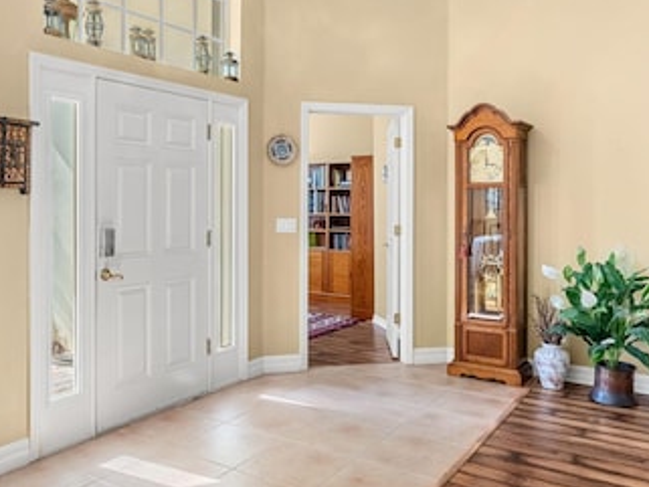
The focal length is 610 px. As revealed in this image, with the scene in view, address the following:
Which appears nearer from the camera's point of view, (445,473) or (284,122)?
(445,473)

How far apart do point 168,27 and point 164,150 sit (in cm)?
86

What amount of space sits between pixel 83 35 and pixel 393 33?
2529 mm

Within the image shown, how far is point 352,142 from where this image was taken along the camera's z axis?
7.96 meters

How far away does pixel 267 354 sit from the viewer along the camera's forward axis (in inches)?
191

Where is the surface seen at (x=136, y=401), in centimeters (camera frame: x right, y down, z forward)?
(-116, 97, 380)

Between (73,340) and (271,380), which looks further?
(271,380)

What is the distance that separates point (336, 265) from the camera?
26.1ft

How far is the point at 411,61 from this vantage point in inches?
196

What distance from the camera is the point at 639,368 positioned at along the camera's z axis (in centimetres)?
441

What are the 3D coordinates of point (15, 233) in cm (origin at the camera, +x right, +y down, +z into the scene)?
(-156, -6, 306)

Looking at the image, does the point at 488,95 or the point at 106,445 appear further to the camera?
the point at 488,95

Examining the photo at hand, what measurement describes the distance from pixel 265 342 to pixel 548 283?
225 centimetres

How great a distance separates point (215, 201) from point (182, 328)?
93 cm

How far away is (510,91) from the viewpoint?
482 cm

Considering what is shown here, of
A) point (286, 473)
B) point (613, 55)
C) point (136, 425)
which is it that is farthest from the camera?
point (613, 55)

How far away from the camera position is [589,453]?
3.37 m

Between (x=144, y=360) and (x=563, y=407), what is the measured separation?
2753 millimetres

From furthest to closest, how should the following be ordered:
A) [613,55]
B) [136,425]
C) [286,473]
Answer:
[613,55], [136,425], [286,473]

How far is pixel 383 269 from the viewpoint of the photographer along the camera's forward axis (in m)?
6.77

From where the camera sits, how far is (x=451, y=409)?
406cm

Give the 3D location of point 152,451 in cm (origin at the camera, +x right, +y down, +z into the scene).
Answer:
(-93, 112, 334)

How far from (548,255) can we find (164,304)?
9.51 ft
